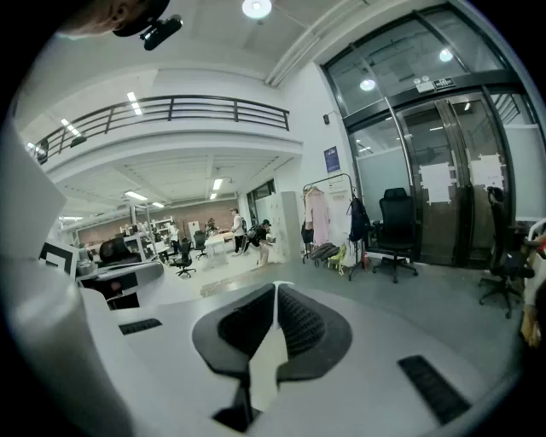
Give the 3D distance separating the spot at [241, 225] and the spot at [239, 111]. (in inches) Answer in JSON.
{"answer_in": 132.6}
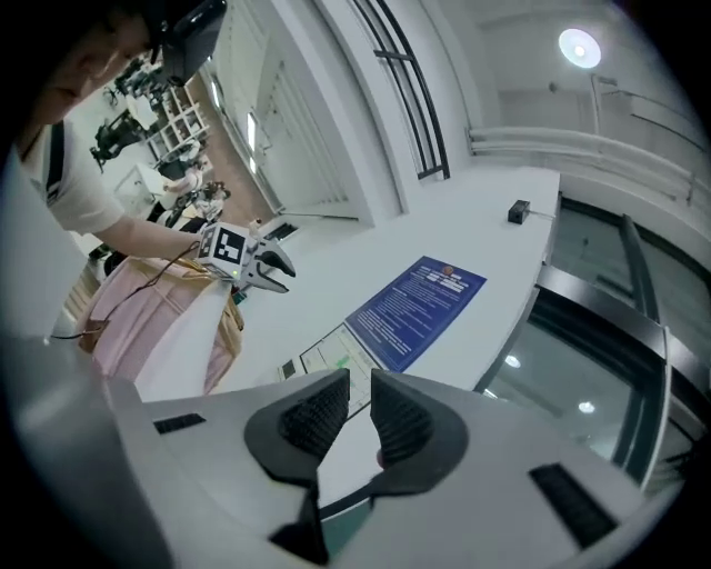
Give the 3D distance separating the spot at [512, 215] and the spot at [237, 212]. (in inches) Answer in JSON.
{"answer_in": 256.7}
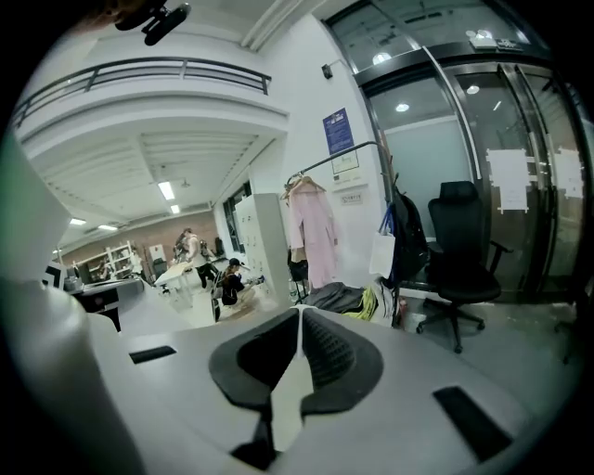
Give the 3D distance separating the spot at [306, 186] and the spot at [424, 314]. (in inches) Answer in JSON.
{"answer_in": 69.3}
